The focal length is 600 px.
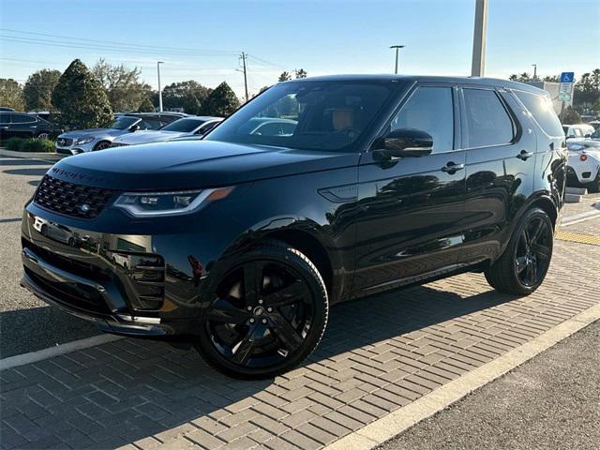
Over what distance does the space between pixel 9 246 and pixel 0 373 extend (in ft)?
12.1

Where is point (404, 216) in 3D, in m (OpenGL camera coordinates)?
(0.76, 0.06, -4.34)

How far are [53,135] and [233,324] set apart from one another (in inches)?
1018

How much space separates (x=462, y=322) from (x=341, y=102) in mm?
2120

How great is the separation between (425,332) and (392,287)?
0.62 metres

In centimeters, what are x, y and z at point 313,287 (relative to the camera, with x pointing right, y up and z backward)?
(9, -40, -381)

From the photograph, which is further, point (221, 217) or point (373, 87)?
point (373, 87)

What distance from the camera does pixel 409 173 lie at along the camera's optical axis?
172 inches

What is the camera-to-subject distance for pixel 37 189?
4012 mm

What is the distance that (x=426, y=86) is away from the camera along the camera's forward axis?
4.74 m

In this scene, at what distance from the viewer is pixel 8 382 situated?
143 inches

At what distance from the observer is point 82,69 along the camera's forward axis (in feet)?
80.6

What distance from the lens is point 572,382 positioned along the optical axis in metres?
3.94

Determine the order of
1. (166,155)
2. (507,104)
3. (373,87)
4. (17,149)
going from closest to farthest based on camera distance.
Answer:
1. (166,155)
2. (373,87)
3. (507,104)
4. (17,149)

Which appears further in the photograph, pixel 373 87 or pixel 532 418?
pixel 373 87

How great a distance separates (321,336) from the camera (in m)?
3.93

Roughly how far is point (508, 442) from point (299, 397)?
46.9 inches

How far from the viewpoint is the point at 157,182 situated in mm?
3389

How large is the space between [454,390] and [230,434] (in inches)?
57.6

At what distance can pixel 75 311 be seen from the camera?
3.48m

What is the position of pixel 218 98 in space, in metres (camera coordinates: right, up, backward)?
(-4.27, 6.64, -31.36)

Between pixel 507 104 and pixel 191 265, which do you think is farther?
pixel 507 104

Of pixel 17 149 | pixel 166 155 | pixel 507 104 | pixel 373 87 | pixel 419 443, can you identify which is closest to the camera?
pixel 419 443
